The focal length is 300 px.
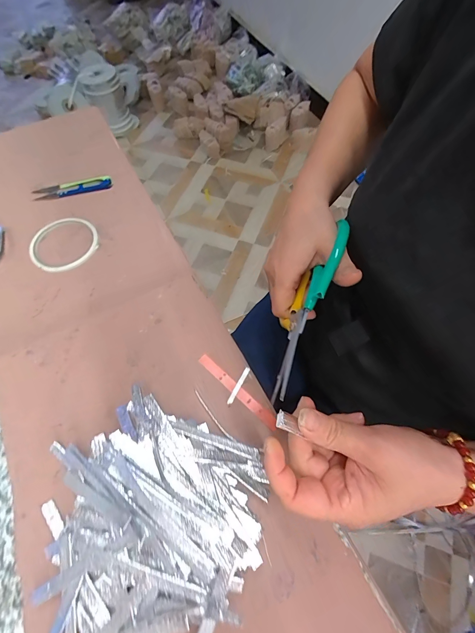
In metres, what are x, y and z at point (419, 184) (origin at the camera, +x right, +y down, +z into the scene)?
(0.131, -0.095, 0.212)

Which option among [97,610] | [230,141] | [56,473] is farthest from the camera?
[230,141]

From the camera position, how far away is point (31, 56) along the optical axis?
1917 millimetres

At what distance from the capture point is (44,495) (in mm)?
250

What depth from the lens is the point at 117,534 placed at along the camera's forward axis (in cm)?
21.1

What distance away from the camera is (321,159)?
1.024ft

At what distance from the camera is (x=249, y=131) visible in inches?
64.00

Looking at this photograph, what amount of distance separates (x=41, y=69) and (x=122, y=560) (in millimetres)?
2685

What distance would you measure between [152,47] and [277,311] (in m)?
2.56

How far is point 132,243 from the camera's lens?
412mm

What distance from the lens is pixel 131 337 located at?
12.46 inches

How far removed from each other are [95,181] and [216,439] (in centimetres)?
42.5

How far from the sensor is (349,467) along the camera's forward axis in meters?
0.20

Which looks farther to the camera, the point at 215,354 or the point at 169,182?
the point at 169,182

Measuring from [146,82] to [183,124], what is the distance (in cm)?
46.7

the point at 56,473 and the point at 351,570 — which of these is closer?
the point at 351,570

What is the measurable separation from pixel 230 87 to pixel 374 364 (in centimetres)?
198.2

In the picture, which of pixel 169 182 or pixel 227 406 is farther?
pixel 169 182

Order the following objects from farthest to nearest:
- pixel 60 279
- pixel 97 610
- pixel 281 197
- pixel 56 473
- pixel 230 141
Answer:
1. pixel 230 141
2. pixel 281 197
3. pixel 60 279
4. pixel 56 473
5. pixel 97 610

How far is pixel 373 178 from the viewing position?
0.828 ft

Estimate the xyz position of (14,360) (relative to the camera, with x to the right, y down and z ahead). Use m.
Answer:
(-0.228, 0.045, 0.303)

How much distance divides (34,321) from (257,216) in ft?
3.94

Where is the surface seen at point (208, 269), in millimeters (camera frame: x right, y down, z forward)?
(-122, -199, 1255)
